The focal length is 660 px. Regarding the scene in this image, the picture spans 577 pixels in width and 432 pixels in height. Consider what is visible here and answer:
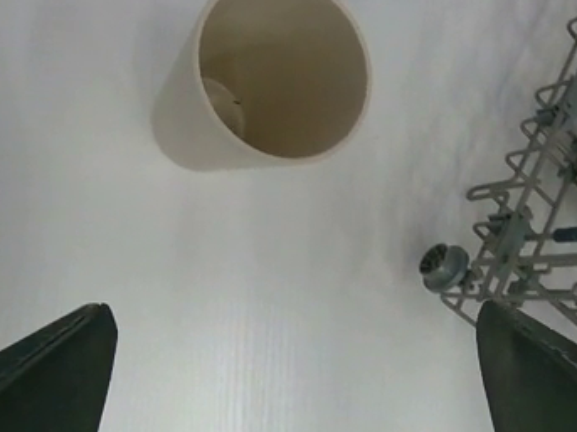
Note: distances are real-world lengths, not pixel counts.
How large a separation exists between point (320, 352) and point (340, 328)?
21mm

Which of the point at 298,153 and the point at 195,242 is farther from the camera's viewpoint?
the point at 195,242

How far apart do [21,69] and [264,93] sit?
0.138 meters

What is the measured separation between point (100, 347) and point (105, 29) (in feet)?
0.967

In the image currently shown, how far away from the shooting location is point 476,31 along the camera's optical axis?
1.669ft

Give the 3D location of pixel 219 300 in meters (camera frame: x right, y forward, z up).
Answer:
(-0.043, 0.405, -0.052)

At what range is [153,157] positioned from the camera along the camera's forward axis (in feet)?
1.297

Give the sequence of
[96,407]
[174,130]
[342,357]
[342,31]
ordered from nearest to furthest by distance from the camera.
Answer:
1. [96,407]
2. [342,31]
3. [174,130]
4. [342,357]

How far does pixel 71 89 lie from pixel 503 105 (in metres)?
0.322

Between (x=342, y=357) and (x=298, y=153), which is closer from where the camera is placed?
(x=298, y=153)

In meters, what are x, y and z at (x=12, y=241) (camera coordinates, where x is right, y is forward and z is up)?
(-0.151, 0.359, -0.014)

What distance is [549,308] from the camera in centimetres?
51.5

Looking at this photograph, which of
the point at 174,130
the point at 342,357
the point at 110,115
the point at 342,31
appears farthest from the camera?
the point at 342,357

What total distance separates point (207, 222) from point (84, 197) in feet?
0.244

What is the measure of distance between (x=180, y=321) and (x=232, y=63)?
0.157 metres

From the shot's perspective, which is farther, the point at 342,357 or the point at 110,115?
the point at 342,357

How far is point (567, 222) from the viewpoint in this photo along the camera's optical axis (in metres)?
0.526

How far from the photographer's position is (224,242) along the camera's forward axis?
1.344 ft

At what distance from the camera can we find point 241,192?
41.7 cm

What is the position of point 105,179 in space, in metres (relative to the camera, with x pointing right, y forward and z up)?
(-0.107, 0.382, 0.021)

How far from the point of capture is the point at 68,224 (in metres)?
0.371

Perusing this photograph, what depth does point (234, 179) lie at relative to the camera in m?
0.416

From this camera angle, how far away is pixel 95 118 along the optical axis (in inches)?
15.06
